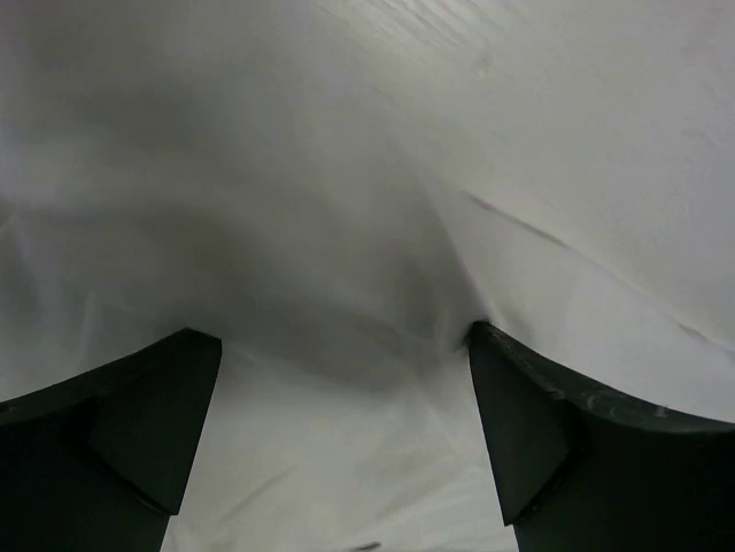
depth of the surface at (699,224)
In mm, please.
169 millimetres
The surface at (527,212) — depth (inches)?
5.9 inches
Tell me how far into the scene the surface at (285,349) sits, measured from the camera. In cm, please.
16.5 centimetres
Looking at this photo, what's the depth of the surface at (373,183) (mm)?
133 millimetres
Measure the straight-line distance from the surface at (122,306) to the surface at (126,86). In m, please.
0.067 metres
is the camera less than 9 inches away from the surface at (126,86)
yep
